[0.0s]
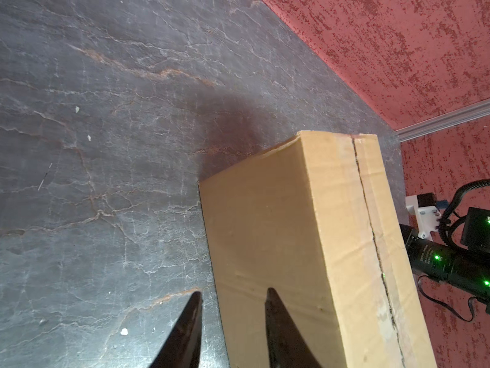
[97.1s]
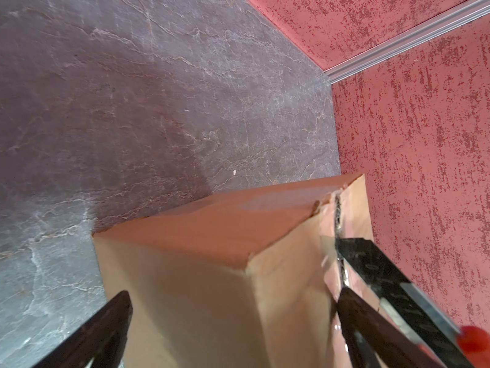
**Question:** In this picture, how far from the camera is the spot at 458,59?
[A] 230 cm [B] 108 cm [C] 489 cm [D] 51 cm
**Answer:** [D] 51 cm

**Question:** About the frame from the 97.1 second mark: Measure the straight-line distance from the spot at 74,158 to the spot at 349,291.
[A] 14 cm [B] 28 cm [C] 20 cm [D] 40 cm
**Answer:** [C] 20 cm

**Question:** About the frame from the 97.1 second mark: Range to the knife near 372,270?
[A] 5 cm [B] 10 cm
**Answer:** [B] 10 cm

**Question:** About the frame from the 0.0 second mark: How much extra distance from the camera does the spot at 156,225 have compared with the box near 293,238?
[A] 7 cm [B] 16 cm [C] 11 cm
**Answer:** [A] 7 cm

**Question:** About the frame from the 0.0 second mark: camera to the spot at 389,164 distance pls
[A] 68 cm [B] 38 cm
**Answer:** [A] 68 cm

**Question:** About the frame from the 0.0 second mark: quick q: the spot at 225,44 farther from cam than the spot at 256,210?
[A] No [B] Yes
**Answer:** [B] Yes

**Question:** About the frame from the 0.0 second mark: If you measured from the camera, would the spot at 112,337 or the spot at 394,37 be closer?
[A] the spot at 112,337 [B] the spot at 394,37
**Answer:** [A] the spot at 112,337

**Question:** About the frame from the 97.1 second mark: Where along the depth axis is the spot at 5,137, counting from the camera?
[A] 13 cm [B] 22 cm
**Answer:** [A] 13 cm

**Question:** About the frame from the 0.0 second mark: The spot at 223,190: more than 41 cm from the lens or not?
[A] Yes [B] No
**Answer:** [B] No

